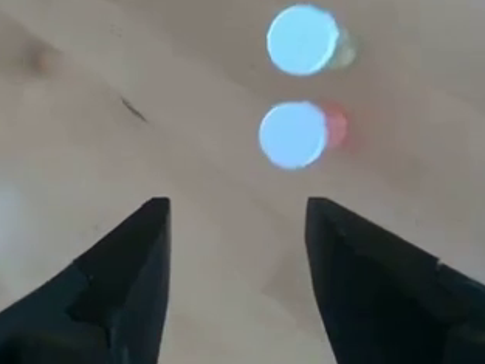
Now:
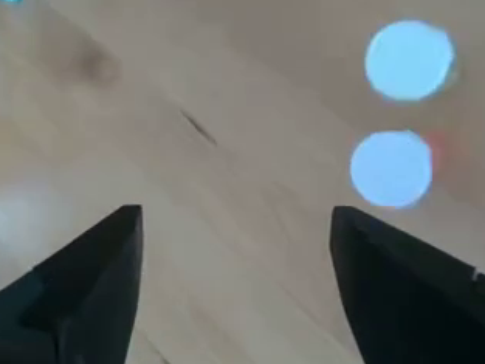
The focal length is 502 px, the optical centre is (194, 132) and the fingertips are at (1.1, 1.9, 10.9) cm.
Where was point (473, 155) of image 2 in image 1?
[369, 123]
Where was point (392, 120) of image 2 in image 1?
[294, 92]
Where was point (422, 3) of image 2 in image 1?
out of view
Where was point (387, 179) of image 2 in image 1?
[290, 143]
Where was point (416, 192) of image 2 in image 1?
[313, 154]
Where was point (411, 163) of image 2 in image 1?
[309, 128]
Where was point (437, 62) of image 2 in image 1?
[325, 41]
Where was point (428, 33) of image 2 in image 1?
[316, 16]
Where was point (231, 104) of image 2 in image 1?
[163, 88]
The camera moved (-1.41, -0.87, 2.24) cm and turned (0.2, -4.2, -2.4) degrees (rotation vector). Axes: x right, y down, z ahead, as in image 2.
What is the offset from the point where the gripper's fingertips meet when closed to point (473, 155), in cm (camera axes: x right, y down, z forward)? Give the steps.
In image 1: (369, 123)
Lens distortion: small
Without the rotation = (369, 123) rotated by (-0.2, 4.2, 2.4) degrees = (412, 133)
Parallax in x = 412 - 473 = -61 px
Pixels from centre = 412 - 194 = 218 px
Depth = (focal length · move right - pixels from centre · move ahead) / parallax = (502 · (-1.41) - 218 · 2.24) / (-61) = (-707.82 - 488.32) / (-61) = -1196.14 / (-61) = 19.6 cm
Right of the camera ≈ 11.0 cm
Down from the camera ≈ 0.9 cm
From the fingertips = (right, down, depth) - fingertips = (11.0, 0.9, 19.6) - (1.1, 1.9, 10.9) = (9.9, -1.0, 8.7) cm
Is that point where the fingertips would close? no
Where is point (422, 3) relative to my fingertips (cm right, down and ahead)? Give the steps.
In image 1: out of view, so can't triangulate
Depth by eye ≈ 21.2 cm
Right of the camera = (x - centre x) · depth / focal length = (422 - 194) · 21.2 / 502 = 9.6 cm
Down from the camera = (y - centre y) · depth / focal length = (3 - 132) · 21.2 / 502 = -5.4 cm
From the fingertips = (right, down, depth) - fingertips = (9.6, -5.4, 21.2) - (1.1, 1.9, 10.9) = (8.5, -7.3, 10.3) cm
Is that point where the fingertips would close? no
